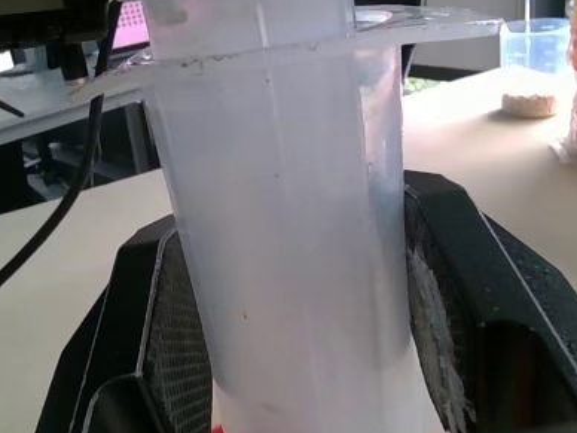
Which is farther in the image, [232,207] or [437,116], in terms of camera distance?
[437,116]

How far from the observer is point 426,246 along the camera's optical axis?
7.9 centimetres

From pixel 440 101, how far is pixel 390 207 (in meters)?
0.695

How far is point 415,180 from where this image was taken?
89 millimetres

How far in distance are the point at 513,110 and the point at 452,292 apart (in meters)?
0.668

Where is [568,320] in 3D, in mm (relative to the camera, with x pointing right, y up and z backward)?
(30, -11, -65)

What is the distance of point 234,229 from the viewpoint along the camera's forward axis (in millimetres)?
80

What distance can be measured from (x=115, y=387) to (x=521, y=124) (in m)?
0.653

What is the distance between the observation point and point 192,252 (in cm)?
8.5

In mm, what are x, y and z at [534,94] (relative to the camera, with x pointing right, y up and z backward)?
(269, 134, -659)

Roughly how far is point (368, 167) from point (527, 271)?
0.90 inches

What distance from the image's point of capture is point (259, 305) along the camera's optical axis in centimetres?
8.4

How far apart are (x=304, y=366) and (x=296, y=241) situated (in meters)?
0.021

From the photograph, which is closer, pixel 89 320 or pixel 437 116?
pixel 89 320

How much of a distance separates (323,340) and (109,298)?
31 mm

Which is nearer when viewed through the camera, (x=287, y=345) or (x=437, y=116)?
(x=287, y=345)

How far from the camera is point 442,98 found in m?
0.755

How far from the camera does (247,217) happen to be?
0.257ft

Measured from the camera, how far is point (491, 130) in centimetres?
63.6

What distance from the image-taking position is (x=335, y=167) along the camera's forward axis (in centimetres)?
7.6

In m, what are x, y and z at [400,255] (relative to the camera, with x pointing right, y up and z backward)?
(0.016, -0.006, -0.089)
